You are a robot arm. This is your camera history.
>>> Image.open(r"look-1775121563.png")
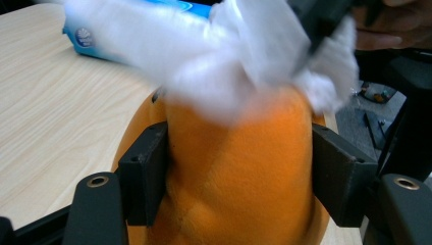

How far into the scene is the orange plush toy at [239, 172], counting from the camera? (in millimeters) 73
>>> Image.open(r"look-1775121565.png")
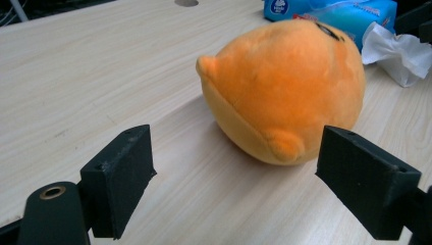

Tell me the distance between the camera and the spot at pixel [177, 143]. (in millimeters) 218
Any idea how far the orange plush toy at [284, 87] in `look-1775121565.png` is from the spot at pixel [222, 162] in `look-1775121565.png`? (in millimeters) 95
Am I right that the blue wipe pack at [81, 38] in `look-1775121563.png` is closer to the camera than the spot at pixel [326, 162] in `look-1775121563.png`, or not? no
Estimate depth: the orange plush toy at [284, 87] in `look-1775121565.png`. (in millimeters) 146
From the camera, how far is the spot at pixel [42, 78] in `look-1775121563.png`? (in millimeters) 278
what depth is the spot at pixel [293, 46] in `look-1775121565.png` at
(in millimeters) 147
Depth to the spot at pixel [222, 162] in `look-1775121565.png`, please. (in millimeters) 207
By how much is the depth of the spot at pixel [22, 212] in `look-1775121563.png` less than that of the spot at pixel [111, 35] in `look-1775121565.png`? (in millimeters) 184
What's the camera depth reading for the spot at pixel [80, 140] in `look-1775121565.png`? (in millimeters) 211
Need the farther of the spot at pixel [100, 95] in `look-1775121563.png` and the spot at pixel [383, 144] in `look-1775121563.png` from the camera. spot at pixel [383, 144] in `look-1775121563.png`
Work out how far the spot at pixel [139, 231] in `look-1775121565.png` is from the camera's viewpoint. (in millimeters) 163
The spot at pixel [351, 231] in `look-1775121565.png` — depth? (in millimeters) 176
